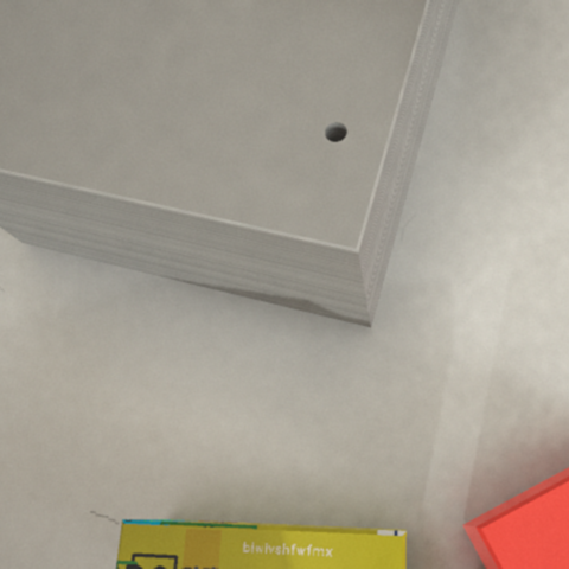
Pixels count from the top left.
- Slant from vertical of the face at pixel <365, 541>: 90 deg
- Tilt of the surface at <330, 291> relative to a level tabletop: 90 deg
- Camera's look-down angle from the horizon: 69 deg
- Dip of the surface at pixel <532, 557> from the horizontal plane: 0 deg
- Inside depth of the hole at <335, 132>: 7 mm
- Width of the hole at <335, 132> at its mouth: 5 mm
